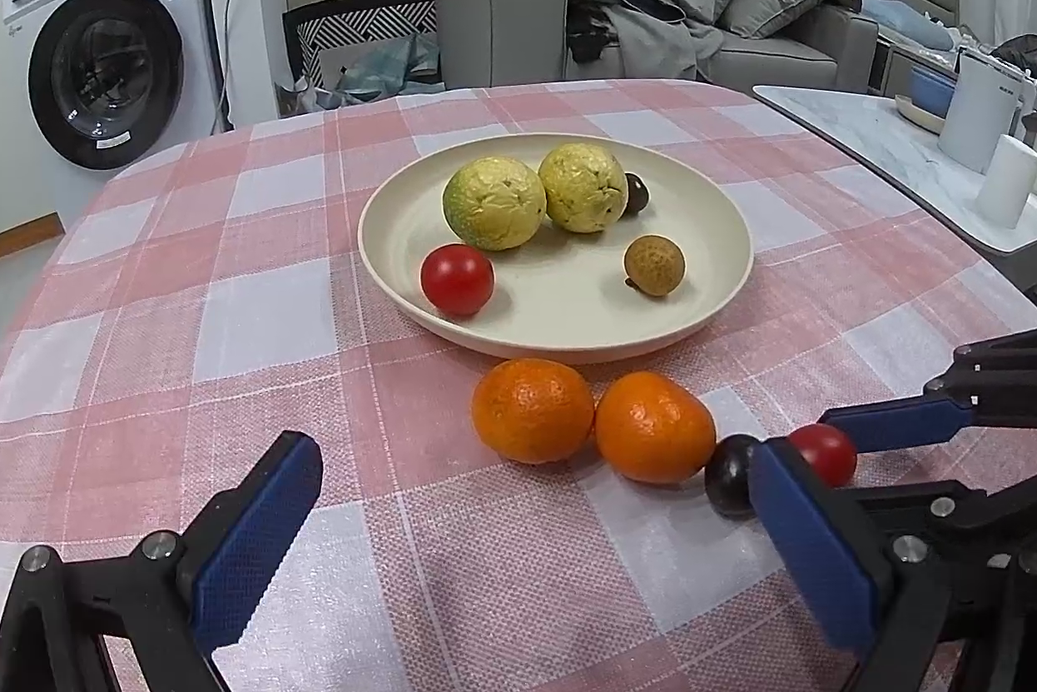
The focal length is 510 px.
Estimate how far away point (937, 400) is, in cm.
13.2
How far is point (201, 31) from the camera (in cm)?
90.7
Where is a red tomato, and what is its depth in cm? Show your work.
Pixel: (457, 282)
Edges: (431, 252), (483, 305)
Span in pixels = √((483 - 431)² + (305 - 252)²) = 74 px
Real span ≈ 3.1 cm
Distance = focal length · real span / span in pixels = 510 · 3.1 / 74 = 21.4 cm
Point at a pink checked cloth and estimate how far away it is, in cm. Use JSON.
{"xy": [471, 628], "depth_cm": 12.3}
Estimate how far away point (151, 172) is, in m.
0.360
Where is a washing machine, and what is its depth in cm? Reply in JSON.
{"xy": [133, 68], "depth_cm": 97.3}
